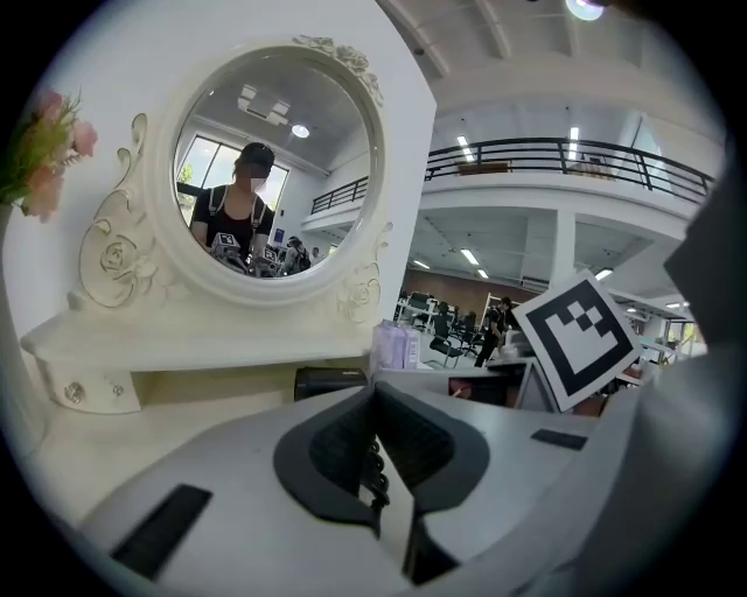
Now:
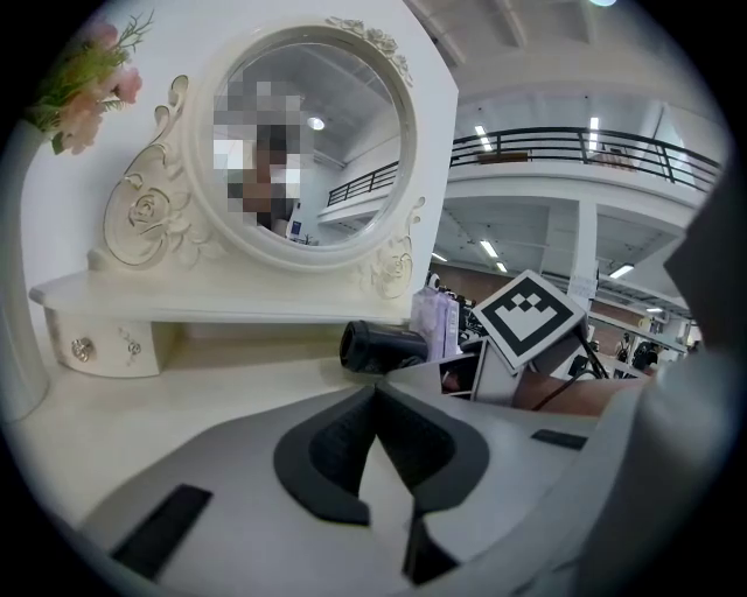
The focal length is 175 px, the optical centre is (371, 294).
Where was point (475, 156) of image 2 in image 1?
[456, 167]
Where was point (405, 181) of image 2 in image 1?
[372, 207]
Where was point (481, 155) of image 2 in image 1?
[462, 166]
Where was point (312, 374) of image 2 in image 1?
[276, 406]
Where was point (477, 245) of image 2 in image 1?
[459, 253]
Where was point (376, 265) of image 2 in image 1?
[342, 293]
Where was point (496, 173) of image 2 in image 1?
[476, 184]
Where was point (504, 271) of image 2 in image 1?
[486, 277]
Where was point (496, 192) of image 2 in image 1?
[476, 203]
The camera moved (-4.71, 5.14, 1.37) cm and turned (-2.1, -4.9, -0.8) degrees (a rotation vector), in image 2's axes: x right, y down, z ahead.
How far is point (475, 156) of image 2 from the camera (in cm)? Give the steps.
In image 1: (456, 167)
Lens distortion: too large to triangulate
Depth ≈ 229.3 cm
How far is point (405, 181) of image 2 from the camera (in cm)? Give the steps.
In image 1: (372, 207)
Lens distortion: too large to triangulate
Depth ≈ 41.1 cm
